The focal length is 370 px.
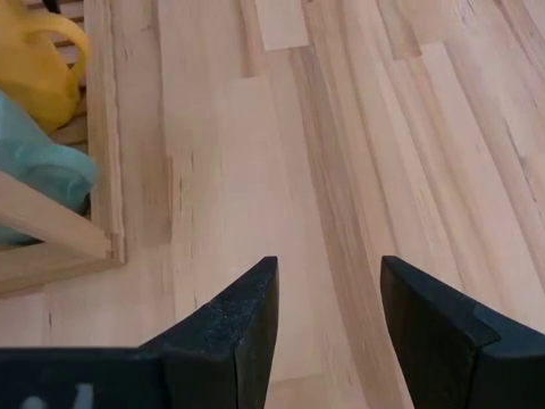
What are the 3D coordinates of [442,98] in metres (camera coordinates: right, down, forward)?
(0.144, -0.090, 0.303)

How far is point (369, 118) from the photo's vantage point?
0.300 metres

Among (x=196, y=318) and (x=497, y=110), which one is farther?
(x=497, y=110)

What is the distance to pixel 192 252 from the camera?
10.66 inches

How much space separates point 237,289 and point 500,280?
0.237 m

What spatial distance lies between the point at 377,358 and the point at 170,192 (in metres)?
0.191

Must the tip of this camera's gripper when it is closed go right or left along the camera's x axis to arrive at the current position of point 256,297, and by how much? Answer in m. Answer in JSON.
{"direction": "left", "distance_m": 0.022}

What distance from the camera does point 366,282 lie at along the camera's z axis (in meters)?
0.253

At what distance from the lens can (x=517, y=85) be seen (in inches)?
11.89

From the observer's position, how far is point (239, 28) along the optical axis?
0.344 m

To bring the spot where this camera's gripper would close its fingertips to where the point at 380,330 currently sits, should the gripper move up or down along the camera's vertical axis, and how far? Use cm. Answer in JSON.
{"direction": "down", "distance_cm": 6.5}

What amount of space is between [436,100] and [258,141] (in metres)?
0.155

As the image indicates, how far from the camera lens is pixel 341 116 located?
303mm

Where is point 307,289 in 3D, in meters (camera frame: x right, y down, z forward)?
(0.024, 0.059, 0.255)

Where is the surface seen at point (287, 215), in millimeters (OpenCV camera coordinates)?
(12, 8, 275)

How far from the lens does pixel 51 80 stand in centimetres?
27.5

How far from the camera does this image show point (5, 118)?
0.200m

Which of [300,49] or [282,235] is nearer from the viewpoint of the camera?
[282,235]

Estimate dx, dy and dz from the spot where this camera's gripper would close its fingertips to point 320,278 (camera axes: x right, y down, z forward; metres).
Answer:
(0.016, 0.033, 0.149)

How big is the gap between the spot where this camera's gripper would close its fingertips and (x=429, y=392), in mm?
42

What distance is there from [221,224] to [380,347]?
0.140 metres

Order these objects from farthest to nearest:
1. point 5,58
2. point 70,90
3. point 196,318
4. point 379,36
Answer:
point 379,36 > point 70,90 > point 5,58 > point 196,318

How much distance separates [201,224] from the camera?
0.911ft

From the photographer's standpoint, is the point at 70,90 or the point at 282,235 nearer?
the point at 282,235

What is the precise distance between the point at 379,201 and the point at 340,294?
0.251ft

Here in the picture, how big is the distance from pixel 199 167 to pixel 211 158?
0.012 meters

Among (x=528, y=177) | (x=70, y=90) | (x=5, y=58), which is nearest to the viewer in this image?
(x=5, y=58)
